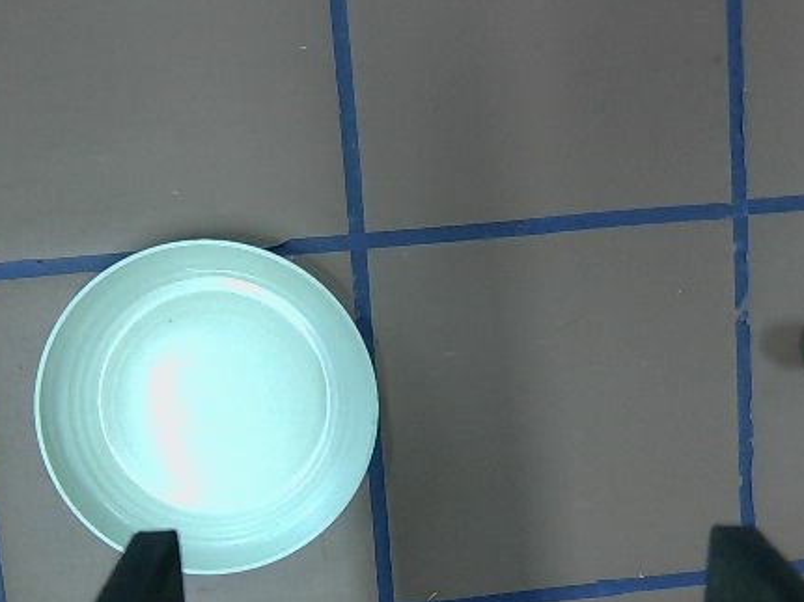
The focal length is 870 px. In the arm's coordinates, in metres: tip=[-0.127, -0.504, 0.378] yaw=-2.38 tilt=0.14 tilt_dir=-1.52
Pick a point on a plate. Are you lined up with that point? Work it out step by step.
Plate: at (206, 392)
Going straight down, the gripper lands at: (358, 343)
Error right in the picture ≈ -0.091 m
Error up in the picture ≈ -0.030 m
Picture right, in the arm's axes = (cos(yaw), sin(yaw)) = (cos(-2.38), sin(-2.38)) = (-0.724, -0.690)
Picture up, in the arm's axes = (-sin(yaw), cos(yaw)) = (0.690, -0.724)
Move = error right × picture right + error up × picture up = -0.091 × (-0.724, -0.690) + (-0.030) × (0.690, -0.724) = (0.045, 0.085) m
New position = tip + move = (-0.127, -0.504) + (0.045, 0.085) = (-0.082, -0.419) m
Distance to move = √(0.045² + 0.085²) = 0.096 m
Lined up (within 0.02 m)? 0.096 ≥ 0.02, so no
